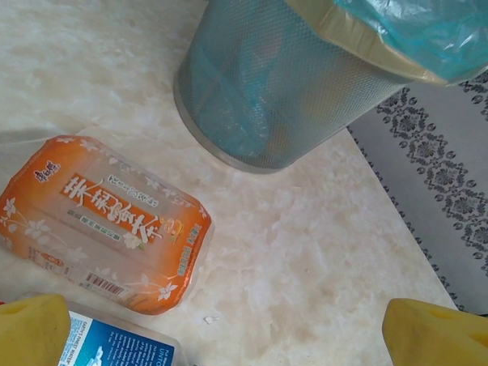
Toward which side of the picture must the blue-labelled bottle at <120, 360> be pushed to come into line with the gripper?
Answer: right
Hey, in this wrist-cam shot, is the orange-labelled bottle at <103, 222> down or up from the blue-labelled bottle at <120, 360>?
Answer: up
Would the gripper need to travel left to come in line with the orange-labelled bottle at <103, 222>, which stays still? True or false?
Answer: true
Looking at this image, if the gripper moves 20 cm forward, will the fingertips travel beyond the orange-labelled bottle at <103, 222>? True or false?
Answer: true
